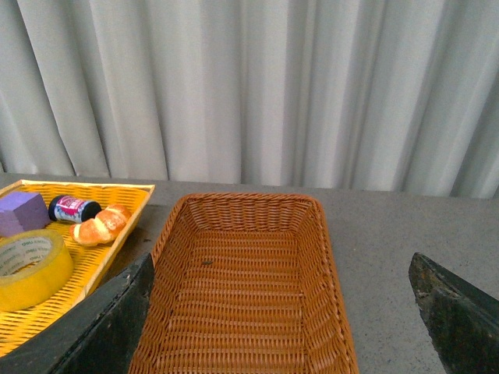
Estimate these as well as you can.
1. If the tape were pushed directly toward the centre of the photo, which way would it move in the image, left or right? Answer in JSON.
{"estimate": "right"}
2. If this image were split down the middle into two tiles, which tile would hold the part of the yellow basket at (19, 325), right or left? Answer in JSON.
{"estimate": "left"}
